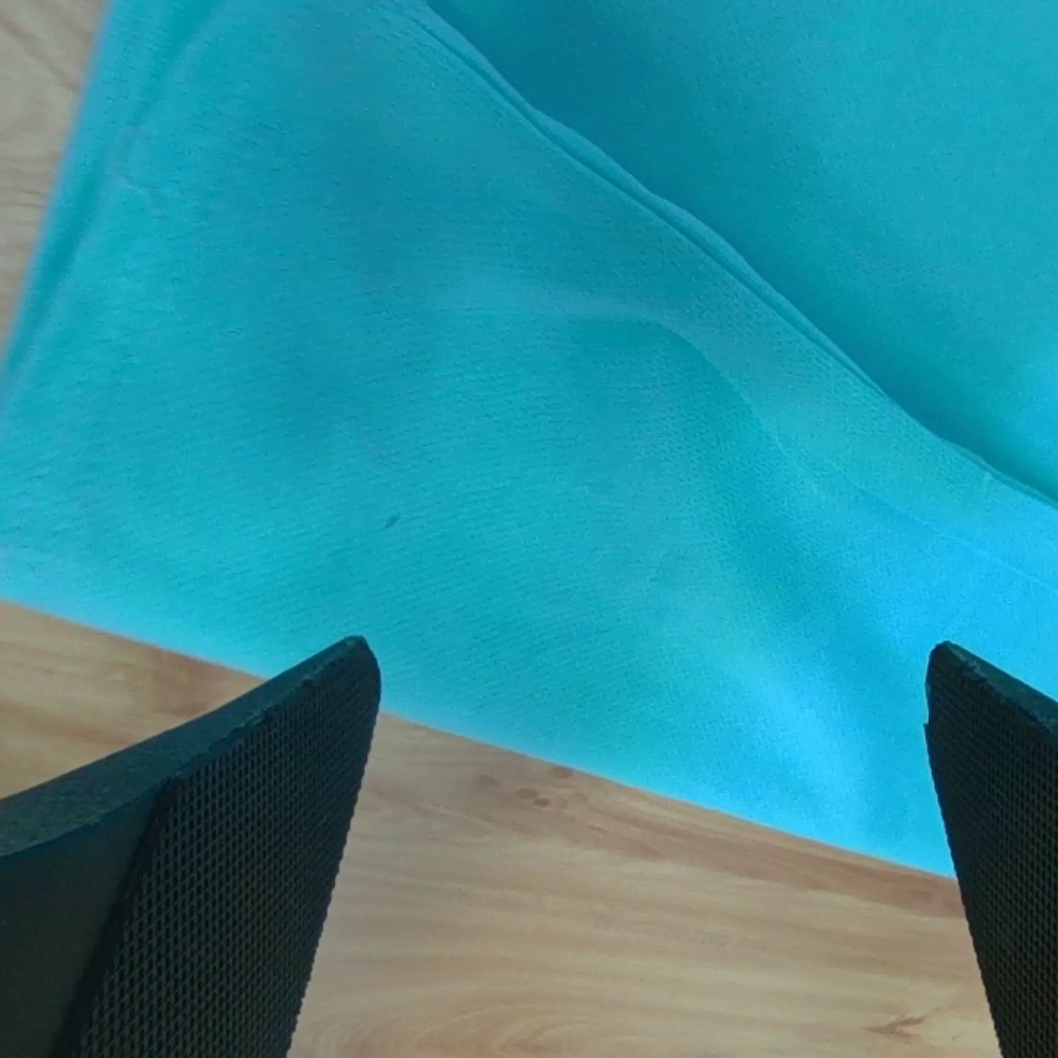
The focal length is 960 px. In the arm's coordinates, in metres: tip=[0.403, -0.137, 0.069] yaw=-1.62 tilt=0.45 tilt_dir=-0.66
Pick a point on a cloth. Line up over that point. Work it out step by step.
Cloth: at (657, 354)
Spot straight below the gripper: (574, 488)
Error right in the image ~ 0.018 m
Error up in the image ~ 0.028 m
Image right, in the arm's axes = (cos(yaw), sin(yaw)) = (cos(-1.62), sin(-1.62)) = (-0.049, -0.999)
Image up, in the arm's axes = (-sin(yaw), cos(yaw)) = (0.999, -0.049)
Move = error right * image right + error up * image up = 0.018 * (-0.049, -0.999) + 0.028 * (0.999, -0.049) = (0.027, -0.019) m
Target = tip + move = (0.403, -0.137) + (0.027, -0.019) = (0.430, -0.156) m
Length of the move = sqrt(0.027**2 + (-0.019)**2) = 0.033 m
Lined up already (within 0.02 m)? 0.033 >= 0.02, so no
